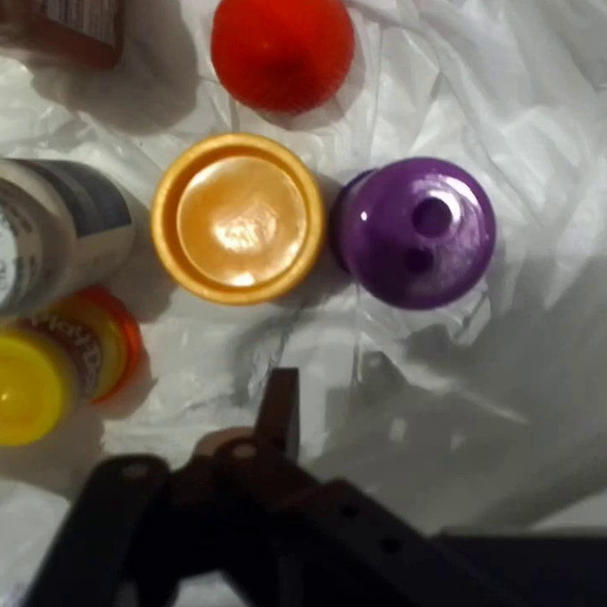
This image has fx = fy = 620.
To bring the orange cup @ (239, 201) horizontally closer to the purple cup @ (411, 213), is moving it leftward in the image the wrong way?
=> Yes
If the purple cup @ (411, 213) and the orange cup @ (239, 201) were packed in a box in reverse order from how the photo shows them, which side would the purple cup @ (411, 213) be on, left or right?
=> Left
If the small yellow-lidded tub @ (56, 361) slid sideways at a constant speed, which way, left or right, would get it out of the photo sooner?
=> Left
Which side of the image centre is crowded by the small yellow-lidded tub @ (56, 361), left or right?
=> Left
